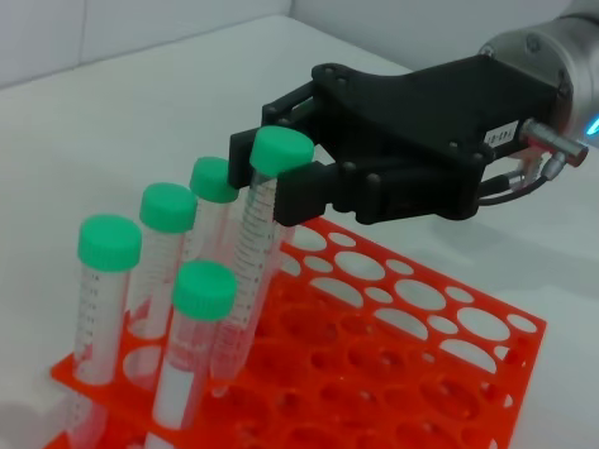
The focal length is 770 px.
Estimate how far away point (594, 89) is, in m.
0.340
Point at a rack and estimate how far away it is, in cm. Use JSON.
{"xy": [521, 333], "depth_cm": 40.3}
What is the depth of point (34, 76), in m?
0.611
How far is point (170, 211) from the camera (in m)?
0.282
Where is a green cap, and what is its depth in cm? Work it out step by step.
Pixel: (281, 149)
Edge pixels: (254, 146), (309, 161)
Apparent size = sqrt((309 - 254)^2 + (161 - 146)^2) = 57 px
Actual size: about 2.1 cm
Distance = focal length * actual size / apparent size = 770 * 2.1 / 57 = 28.4 cm
